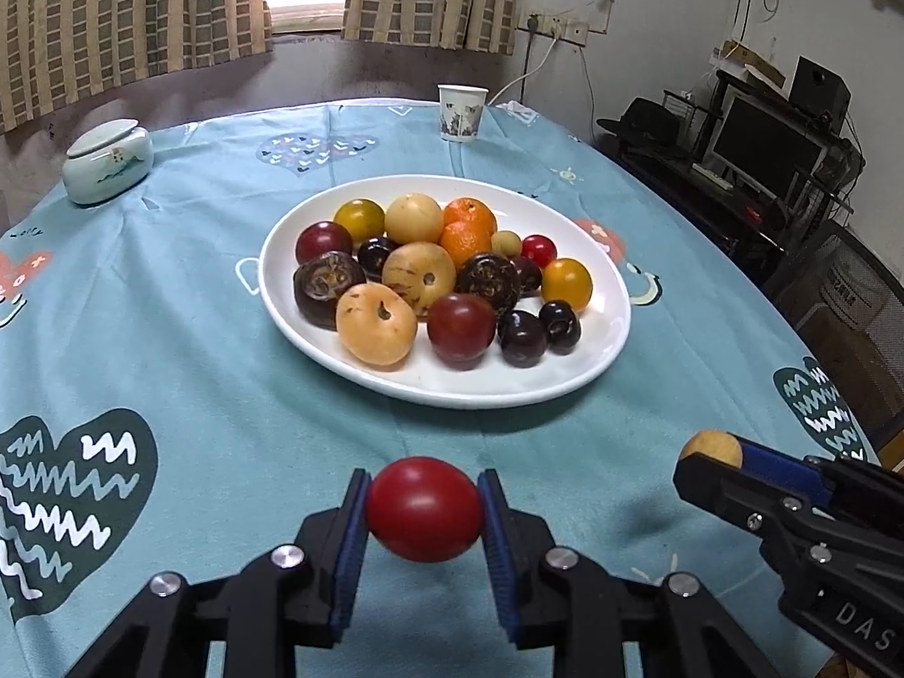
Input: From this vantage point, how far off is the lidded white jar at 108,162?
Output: approximately 34.3 centimeters
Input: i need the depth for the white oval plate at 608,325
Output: approximately 25.6 centimeters
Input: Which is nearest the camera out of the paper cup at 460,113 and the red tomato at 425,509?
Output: the red tomato
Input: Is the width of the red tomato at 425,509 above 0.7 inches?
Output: yes
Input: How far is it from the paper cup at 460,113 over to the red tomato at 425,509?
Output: approximately 56.6 centimeters
